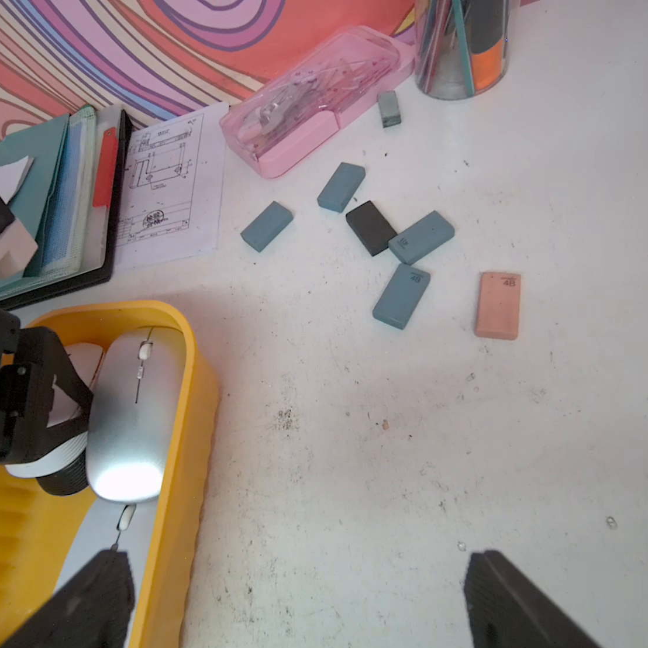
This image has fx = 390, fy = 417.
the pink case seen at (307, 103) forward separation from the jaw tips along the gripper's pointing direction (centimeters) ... 41.5
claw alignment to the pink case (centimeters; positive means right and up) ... -0.3, 12.0
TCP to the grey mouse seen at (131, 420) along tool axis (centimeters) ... 13.8
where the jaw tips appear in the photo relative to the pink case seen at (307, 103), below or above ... below
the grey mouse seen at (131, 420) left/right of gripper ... left
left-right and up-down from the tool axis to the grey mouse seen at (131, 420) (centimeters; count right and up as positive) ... -11.1, -5.8
